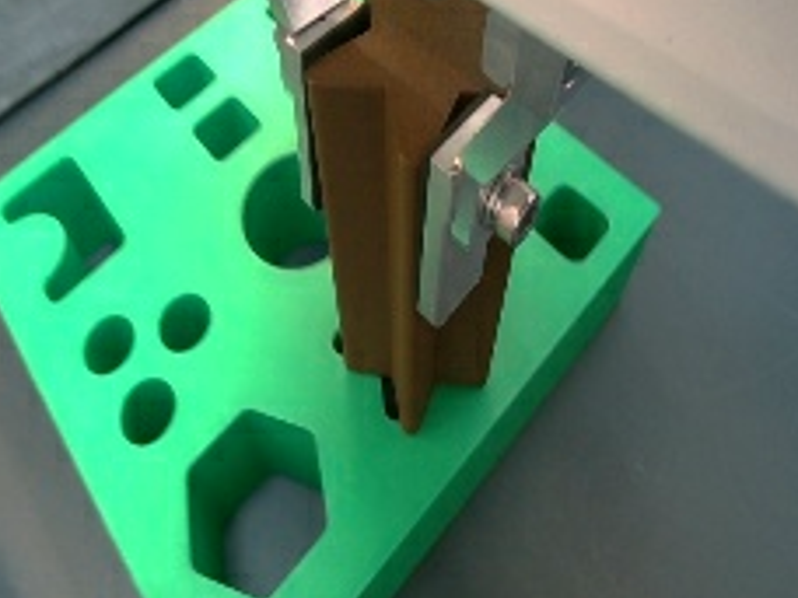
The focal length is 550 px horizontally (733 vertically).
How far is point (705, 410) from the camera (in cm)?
24.5
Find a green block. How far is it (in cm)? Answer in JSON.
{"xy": [148, 271], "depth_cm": 23.5}
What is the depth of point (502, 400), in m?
0.201
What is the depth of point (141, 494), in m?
0.195
